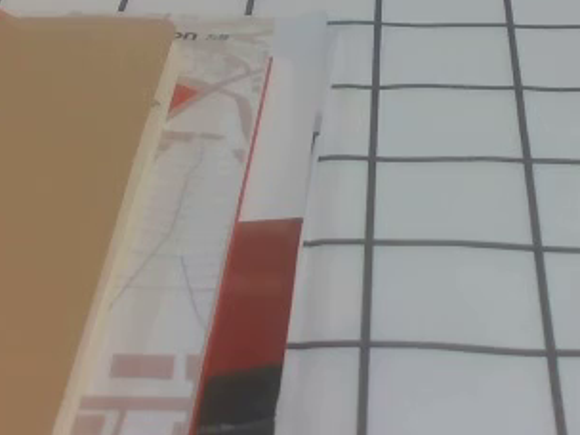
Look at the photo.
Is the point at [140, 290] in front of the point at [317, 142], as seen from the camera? Yes
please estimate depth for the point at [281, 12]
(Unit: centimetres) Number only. 42.4
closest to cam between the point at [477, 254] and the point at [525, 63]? point at [477, 254]
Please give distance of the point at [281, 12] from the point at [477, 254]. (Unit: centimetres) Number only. 14.5
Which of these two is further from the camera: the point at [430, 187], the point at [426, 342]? point at [430, 187]
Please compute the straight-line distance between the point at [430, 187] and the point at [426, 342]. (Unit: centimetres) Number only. 6.3
